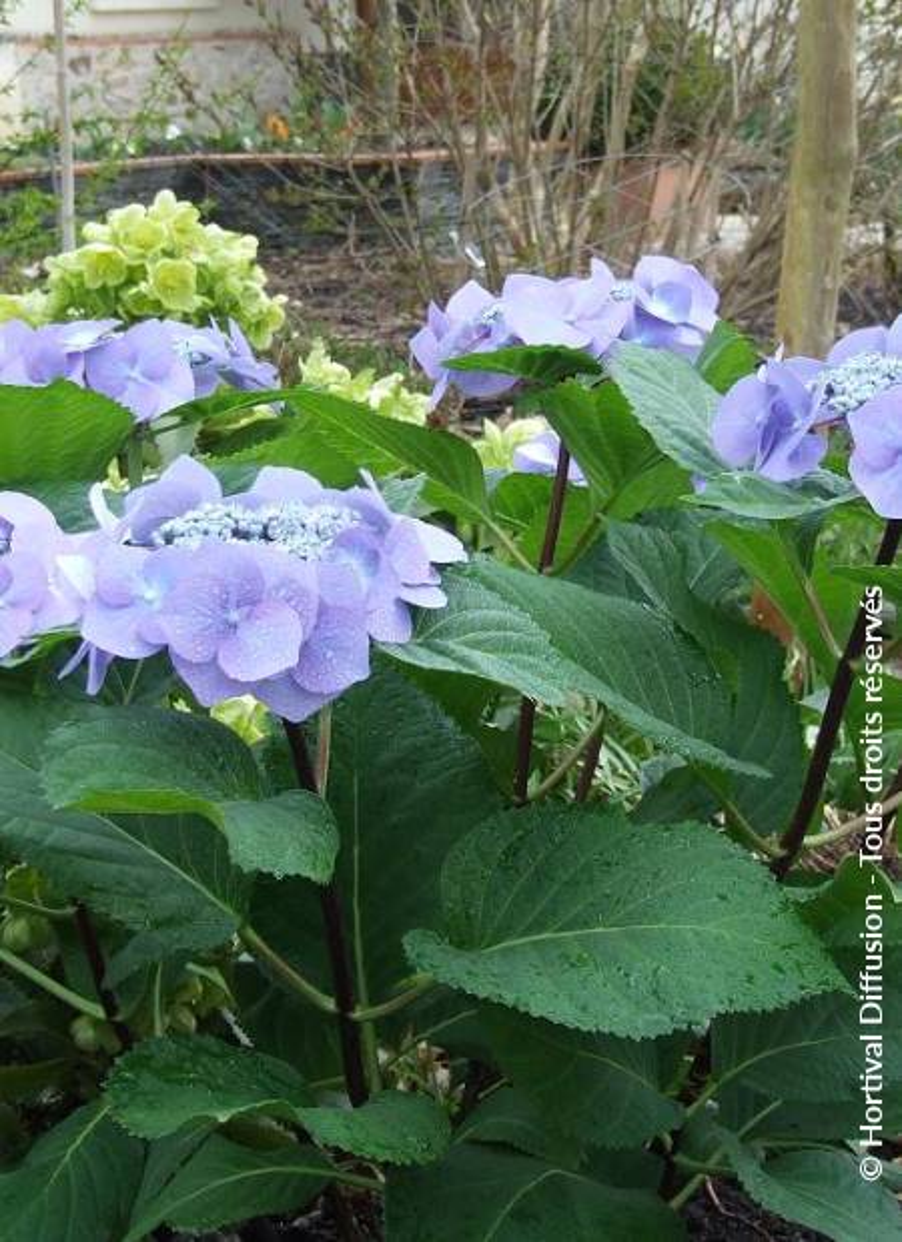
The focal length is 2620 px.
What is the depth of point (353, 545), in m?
0.82
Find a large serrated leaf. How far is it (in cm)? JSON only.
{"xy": [618, 924], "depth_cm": 85.9}
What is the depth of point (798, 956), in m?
0.84
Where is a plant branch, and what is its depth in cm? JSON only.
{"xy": [335, 942], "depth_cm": 88.6}
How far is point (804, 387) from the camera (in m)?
0.93
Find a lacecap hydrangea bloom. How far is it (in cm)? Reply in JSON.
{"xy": [564, 319], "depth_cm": 103.1}
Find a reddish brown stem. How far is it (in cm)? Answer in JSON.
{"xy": [542, 565], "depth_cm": 107.1}
